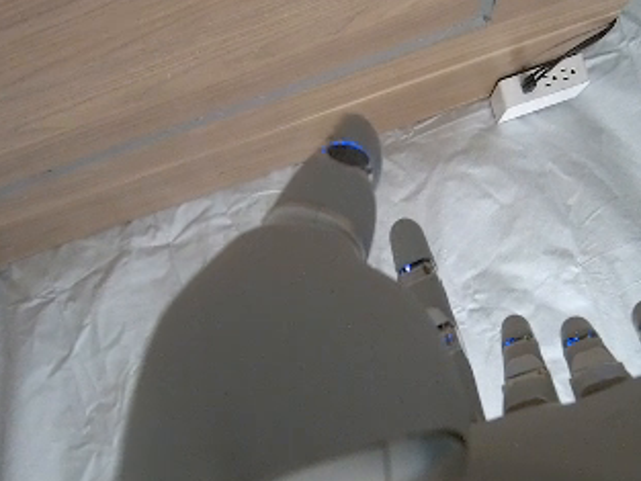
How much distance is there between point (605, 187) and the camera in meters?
0.708

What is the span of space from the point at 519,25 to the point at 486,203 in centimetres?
26.7

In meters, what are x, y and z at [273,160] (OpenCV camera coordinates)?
(-0.068, -0.114, 0.770)

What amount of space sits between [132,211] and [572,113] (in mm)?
755

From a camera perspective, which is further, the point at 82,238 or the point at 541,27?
the point at 82,238

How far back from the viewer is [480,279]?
2.374ft

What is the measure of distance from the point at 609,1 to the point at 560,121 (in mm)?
221

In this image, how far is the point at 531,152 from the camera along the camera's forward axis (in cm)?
74.1

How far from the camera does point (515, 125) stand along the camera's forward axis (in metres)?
0.756

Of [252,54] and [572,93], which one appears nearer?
[252,54]

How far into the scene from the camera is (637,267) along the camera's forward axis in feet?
2.210

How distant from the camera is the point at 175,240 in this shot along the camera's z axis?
0.849 m

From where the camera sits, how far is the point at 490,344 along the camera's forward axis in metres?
0.710

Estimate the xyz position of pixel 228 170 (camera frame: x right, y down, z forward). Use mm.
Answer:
(-135, -95, 759)

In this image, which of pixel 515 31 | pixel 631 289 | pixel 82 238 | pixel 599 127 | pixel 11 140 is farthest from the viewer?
pixel 82 238

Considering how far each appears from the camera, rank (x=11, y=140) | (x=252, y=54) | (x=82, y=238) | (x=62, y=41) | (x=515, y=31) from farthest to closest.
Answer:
(x=82, y=238) → (x=515, y=31) → (x=11, y=140) → (x=252, y=54) → (x=62, y=41)

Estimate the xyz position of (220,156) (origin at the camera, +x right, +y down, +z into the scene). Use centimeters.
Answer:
(-13.3, -10.4, 69.0)

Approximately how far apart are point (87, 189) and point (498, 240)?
0.602 m

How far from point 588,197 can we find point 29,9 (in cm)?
73.1

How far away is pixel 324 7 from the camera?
423 mm

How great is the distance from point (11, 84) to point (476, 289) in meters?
0.608

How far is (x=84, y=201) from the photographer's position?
0.720 meters

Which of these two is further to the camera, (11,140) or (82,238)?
(82,238)
